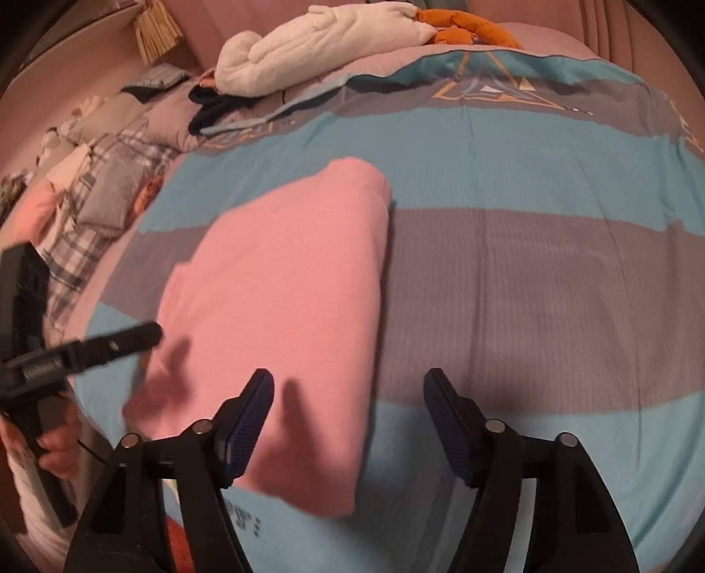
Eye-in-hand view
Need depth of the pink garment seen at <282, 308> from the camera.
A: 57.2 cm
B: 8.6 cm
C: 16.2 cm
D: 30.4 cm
C
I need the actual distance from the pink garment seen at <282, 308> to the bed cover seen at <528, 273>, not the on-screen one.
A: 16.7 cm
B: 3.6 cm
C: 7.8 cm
A
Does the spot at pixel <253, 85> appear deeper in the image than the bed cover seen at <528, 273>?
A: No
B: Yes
B
